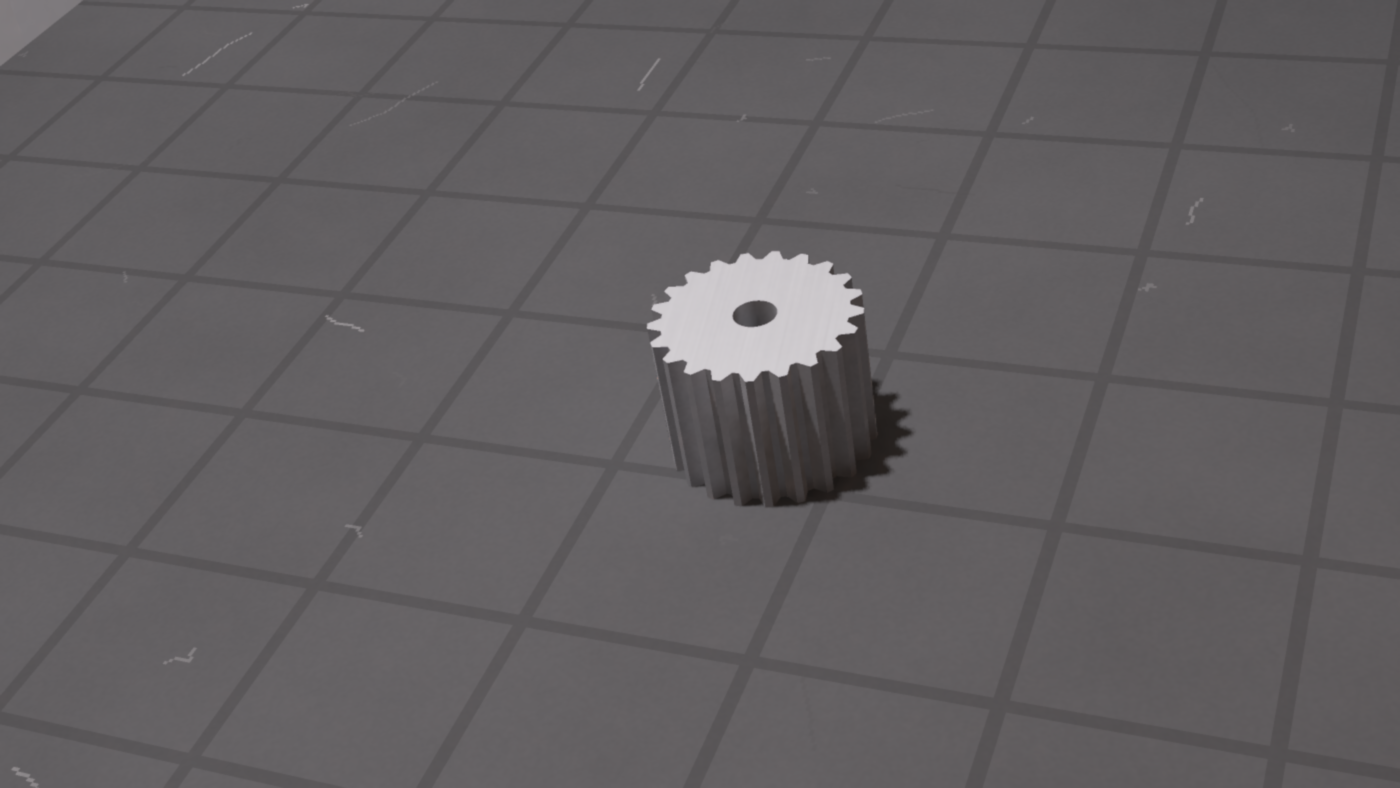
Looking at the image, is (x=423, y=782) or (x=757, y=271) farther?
(x=757, y=271)

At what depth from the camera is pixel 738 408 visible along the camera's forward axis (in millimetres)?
236

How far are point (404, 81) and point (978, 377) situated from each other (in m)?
0.15

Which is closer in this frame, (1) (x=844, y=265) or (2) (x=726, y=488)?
(2) (x=726, y=488)

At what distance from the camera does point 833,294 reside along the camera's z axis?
0.24 meters

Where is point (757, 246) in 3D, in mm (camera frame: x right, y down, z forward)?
(9, -24, 293)

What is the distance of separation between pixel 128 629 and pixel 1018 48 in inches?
7.28

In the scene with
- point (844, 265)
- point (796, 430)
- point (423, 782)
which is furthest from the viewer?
point (844, 265)

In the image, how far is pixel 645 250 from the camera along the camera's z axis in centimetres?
29.6

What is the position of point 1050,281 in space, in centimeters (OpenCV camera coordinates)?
(5.2, -1.7, 27.4)

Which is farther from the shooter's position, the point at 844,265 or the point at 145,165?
the point at 145,165

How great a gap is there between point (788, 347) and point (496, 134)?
0.385 feet

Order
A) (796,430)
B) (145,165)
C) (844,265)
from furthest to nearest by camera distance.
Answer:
(145,165), (844,265), (796,430)

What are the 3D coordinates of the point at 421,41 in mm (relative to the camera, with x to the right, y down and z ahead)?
(-56, -71, 368)

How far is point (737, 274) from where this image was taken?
24.9 centimetres

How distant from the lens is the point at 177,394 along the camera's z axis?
0.28m

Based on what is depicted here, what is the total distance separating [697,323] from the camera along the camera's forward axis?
24.2 cm

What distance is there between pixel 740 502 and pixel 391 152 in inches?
4.86

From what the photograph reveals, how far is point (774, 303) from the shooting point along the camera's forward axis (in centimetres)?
24.3

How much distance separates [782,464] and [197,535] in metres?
0.08

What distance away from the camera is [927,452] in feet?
0.81

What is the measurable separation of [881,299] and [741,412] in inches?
1.93

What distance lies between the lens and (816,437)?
0.783ft
